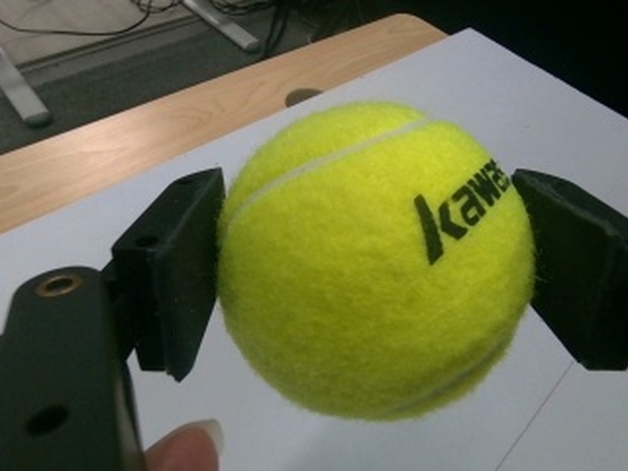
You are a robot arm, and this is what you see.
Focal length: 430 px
(1) What gripper opening do I need for the ball?
Solution: 6.7 cm
